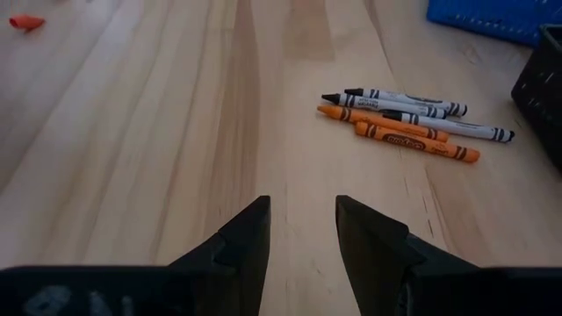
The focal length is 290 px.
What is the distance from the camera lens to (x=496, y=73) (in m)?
0.251

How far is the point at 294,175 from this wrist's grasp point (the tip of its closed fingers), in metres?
0.070

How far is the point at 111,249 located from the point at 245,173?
0.270 feet

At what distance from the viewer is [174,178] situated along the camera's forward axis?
17.3 centimetres

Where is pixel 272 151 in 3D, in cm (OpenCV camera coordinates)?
(-0.7, -0.6, 18.9)

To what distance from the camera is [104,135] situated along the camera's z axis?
0.189 meters

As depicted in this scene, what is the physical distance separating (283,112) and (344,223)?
5.10 inches

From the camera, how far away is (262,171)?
180 millimetres

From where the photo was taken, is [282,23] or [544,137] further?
[282,23]

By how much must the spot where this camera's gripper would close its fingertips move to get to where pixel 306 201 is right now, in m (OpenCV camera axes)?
(0.004, 0.005, 0.060)

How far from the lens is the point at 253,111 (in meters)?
0.209

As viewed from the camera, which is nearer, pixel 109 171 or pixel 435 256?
pixel 435 256

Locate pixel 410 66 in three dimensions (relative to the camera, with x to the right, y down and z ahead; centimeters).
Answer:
(11.3, -8.4, 25.0)

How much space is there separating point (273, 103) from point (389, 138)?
0.087m

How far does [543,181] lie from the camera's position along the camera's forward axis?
0.615 feet

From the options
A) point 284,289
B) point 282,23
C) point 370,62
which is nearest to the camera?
point 284,289

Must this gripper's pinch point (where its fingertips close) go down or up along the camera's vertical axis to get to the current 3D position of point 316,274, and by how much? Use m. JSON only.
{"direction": "down", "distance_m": 0.039}

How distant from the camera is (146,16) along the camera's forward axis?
0.892 feet

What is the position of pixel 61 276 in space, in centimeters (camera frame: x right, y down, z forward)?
(-2.6, 1.4, 3.3)

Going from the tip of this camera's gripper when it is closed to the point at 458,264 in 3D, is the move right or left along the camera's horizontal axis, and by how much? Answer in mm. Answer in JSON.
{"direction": "right", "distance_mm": 27}

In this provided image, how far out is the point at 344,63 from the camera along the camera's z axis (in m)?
0.247

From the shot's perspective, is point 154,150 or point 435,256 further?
point 154,150

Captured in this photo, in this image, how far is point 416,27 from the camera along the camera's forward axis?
0.287m

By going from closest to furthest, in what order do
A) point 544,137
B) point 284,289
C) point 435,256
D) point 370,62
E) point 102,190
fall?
1. point 435,256
2. point 284,289
3. point 102,190
4. point 544,137
5. point 370,62

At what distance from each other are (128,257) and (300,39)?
22.2cm

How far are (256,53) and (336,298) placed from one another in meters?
0.201

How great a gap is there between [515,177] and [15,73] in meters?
0.372
